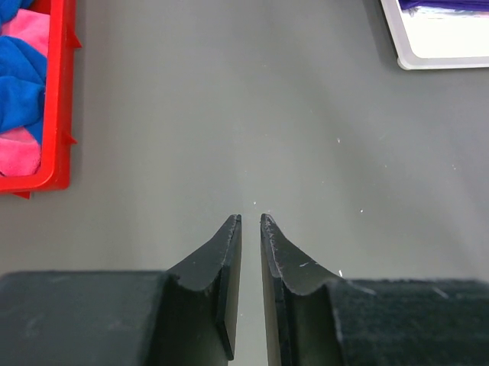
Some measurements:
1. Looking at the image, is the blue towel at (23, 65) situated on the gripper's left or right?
left
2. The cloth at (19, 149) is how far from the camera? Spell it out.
fourteen inches
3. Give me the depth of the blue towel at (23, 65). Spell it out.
fourteen inches
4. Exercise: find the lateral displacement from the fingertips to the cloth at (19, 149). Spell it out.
left: eleven inches
